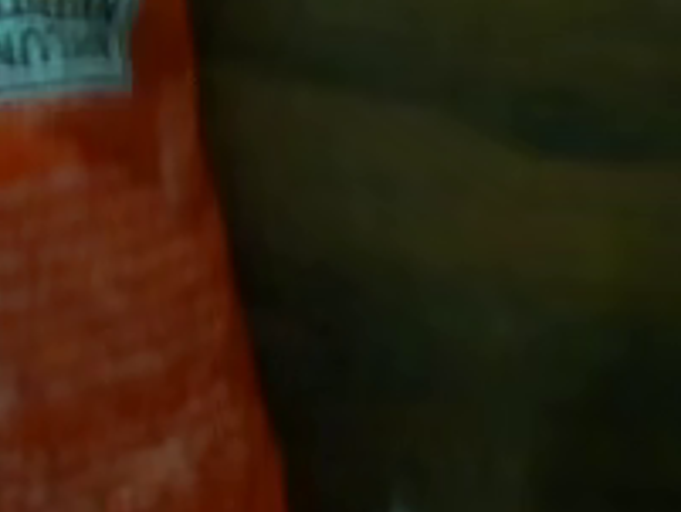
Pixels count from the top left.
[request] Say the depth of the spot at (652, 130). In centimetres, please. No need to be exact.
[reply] The depth is 10 cm.
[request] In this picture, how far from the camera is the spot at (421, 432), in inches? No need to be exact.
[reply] Roughly 4 in from the viewpoint.
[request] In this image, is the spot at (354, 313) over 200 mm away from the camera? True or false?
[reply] false
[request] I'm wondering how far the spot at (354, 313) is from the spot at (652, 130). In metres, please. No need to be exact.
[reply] It's about 0.03 m.
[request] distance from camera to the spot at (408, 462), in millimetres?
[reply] Looks like 101 mm.
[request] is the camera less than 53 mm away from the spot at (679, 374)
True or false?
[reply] false
